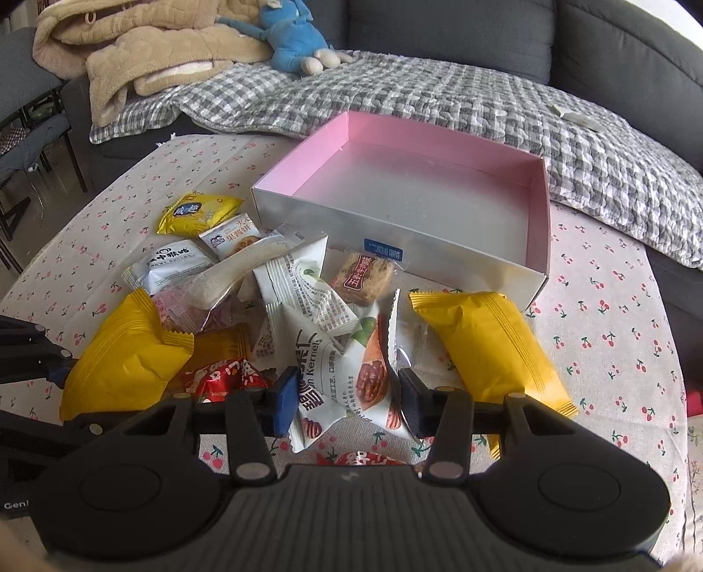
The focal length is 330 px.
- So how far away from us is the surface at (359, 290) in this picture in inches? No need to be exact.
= 9
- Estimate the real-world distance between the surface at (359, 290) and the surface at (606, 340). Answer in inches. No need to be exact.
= 9
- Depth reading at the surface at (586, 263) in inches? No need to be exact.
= 11
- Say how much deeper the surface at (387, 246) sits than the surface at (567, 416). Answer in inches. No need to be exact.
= 3
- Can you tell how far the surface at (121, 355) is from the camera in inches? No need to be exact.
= 5
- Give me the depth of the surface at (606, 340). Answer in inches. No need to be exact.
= 8
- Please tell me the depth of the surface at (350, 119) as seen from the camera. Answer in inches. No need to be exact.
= 15
